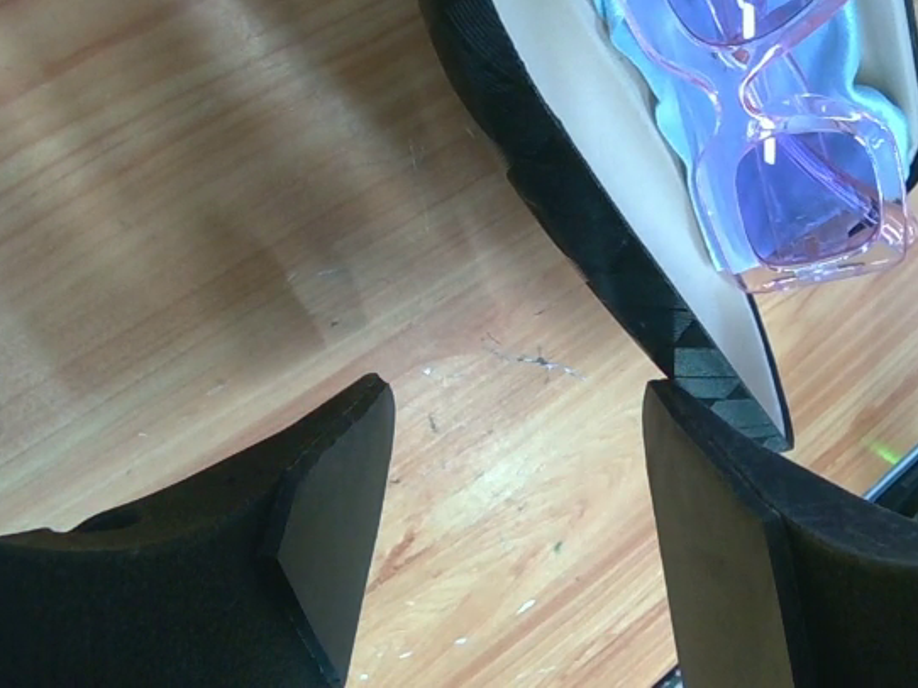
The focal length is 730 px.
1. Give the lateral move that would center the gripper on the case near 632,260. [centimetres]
Right by 1.9 cm
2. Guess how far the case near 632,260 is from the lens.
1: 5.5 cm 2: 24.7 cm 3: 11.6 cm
3: 11.6 cm
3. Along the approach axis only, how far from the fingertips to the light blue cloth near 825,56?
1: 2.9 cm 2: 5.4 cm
2: 5.4 cm
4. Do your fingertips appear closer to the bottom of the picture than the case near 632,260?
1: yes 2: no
1: yes
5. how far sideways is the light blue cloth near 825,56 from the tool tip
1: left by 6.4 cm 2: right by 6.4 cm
2: right by 6.4 cm
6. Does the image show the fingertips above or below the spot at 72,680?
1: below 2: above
2: above
